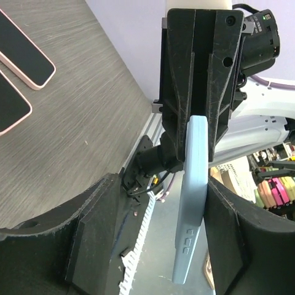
Question: Which has more distance from the camera: the light-blue phone case at pixel 194,166 or the surface at 216,60? Tell me briefly.
Answer: The surface at 216,60, I'd say.

Question: How much depth separates the surface at 103,284 from the surface at 152,204? Tell me briefly.
Answer: 18.4 inches farther.

Question: Report the depth value at the surface at 123,202. Answer in a sentence.
Answer: That's 19.2 inches.

